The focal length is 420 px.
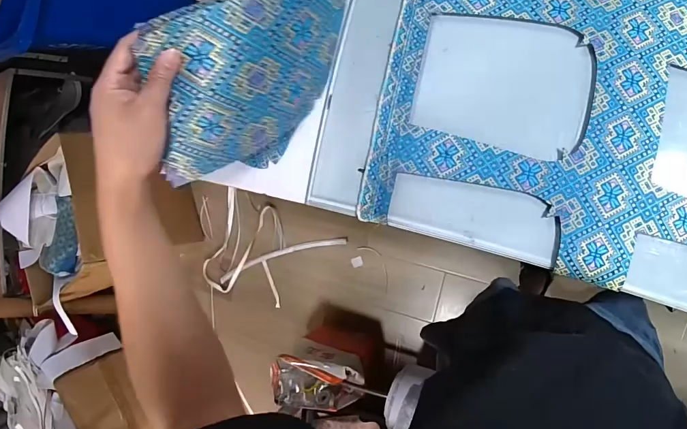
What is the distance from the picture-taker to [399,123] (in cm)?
52.3

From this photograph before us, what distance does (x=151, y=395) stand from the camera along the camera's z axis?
314 millimetres

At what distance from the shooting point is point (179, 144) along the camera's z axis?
379mm

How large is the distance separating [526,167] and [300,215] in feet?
4.061

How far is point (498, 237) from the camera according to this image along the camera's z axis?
0.489 m

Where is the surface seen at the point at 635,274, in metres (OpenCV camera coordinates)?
(0.346, 0.061, 0.408)

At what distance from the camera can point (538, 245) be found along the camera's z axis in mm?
467

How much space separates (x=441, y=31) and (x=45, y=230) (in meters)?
2.017

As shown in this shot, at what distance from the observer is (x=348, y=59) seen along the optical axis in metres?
0.554

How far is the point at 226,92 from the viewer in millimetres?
367

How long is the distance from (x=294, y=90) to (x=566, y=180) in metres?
0.322

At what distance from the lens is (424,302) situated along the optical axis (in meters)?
1.454

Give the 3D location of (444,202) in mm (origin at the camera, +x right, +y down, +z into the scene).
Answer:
(125, -16, 515)

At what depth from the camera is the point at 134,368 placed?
0.320 meters

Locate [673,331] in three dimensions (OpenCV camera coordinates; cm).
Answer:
(107.9, 34.9, 102.3)

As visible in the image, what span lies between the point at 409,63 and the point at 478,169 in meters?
0.165

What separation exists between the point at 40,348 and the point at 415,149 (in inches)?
82.97

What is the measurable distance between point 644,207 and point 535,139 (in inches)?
6.20
